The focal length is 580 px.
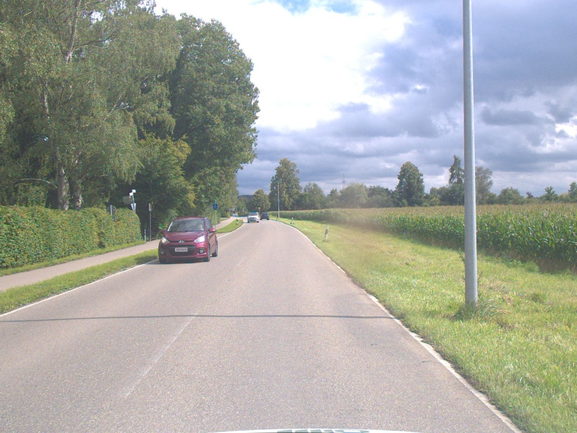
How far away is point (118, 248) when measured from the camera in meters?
35.5

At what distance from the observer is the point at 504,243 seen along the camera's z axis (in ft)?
78.5

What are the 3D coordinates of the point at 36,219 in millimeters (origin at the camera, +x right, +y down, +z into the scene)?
(-10604, 124, 24624)

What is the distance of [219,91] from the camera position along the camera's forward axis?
186 feet

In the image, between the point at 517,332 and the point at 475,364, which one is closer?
the point at 475,364

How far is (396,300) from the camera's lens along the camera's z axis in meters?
10.0

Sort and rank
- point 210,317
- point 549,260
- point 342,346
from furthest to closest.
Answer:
point 549,260, point 210,317, point 342,346

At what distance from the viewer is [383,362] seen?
6.13 metres

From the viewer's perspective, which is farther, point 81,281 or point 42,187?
point 42,187

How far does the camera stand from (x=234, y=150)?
2405 inches

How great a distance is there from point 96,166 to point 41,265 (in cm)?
1582

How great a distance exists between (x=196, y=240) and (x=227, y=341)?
13.1m

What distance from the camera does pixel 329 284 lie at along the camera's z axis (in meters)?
13.0

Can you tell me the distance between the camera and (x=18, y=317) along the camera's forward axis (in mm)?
9316

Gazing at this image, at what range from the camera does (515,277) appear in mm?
15204

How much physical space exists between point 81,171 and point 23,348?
28.4m

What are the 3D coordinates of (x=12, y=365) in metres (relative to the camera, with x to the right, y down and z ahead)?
(-2.91, 1.50, 6.16)

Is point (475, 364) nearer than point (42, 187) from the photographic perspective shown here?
Yes

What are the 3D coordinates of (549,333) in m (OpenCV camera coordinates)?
(3.54, 1.51, 7.88)

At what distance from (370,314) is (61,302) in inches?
225

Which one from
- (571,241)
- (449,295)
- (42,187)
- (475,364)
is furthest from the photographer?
(42,187)

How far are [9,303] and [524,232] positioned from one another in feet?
59.5

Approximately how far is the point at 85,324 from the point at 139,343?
1.73 meters
